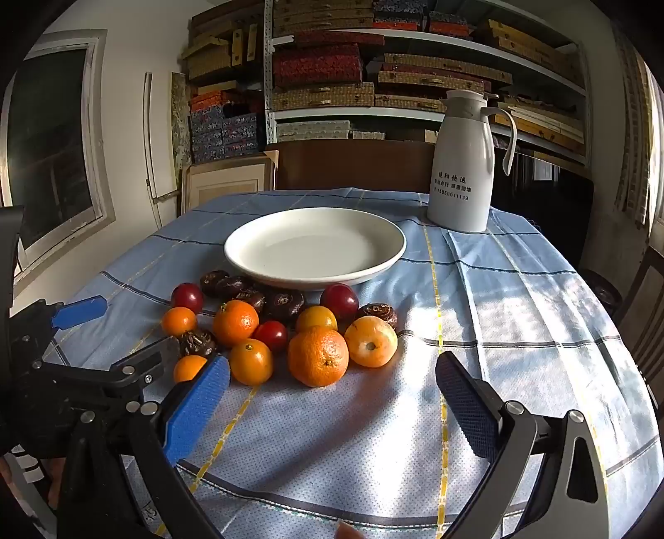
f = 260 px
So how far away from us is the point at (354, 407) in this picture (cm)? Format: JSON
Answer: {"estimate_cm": 17.3}
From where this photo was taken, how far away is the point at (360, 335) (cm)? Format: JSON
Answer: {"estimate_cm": 19.6}
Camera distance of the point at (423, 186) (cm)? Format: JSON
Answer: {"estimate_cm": 115.3}
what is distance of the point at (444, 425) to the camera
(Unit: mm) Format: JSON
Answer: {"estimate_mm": 151}
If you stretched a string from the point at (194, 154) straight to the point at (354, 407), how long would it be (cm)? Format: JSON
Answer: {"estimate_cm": 177.2}
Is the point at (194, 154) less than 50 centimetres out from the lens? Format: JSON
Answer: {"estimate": false}
